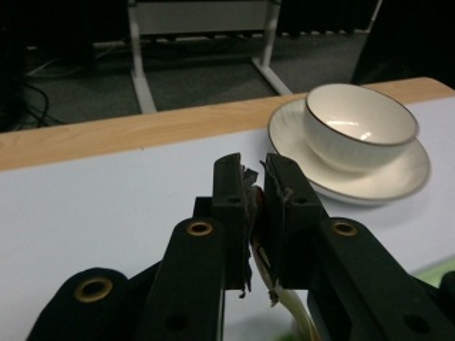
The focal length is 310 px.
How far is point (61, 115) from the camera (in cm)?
143.6
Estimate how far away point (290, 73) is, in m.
1.980
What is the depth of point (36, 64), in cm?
174.0
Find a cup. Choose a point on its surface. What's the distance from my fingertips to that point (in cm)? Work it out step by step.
Where the fingertips would meet: pixel (252, 176), depth ≈ 11.2 cm
Cup: pixel (361, 127), depth ≈ 36.0 cm
Forward = object depth − fingertip depth = 36.0 − 11.2 = 24.8 cm
Right of the fingertips ≈ 15.0 cm
Down from the fingertips ≈ -5.3 cm
Distance = √(forward² + right² + down²) = √(24.8² + 15.0² + (-5.3)²) = 29.5 cm
